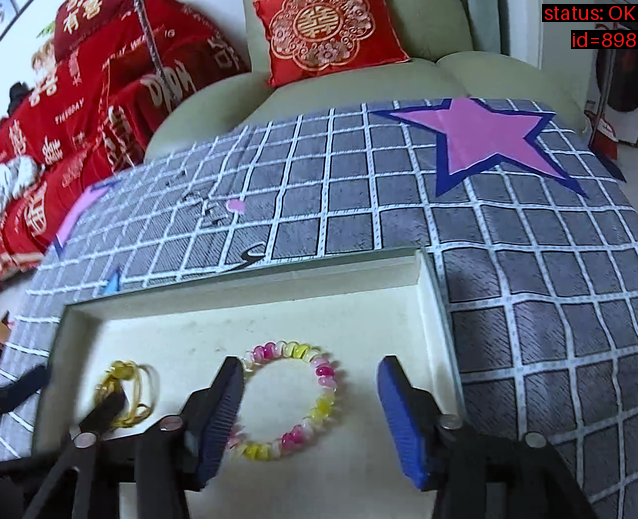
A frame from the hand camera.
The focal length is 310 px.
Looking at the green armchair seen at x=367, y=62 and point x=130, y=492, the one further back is the green armchair seen at x=367, y=62.
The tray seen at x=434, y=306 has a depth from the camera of 5.4 in.
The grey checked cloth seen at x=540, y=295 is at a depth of 6.0 in.
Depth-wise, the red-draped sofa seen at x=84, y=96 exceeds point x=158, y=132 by 17.2 in.
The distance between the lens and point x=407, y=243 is 7.9 in.
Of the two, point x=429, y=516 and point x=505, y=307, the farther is point x=505, y=307.
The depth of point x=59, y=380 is 6.8 in.
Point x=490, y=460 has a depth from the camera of 2.3 in.
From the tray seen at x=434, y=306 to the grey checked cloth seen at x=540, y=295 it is 3.3 in.
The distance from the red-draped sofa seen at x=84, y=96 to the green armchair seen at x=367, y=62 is 56.2 in.
